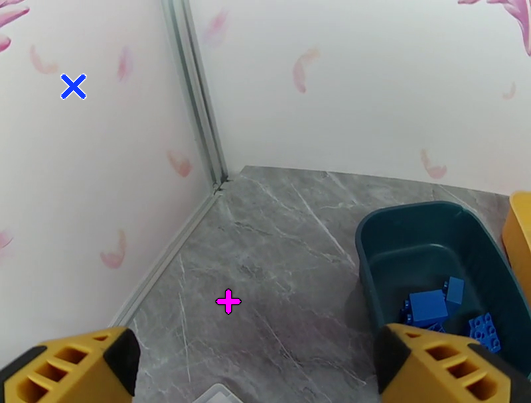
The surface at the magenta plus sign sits 305 millimeters from the camera.
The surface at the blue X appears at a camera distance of 259 millimeters.
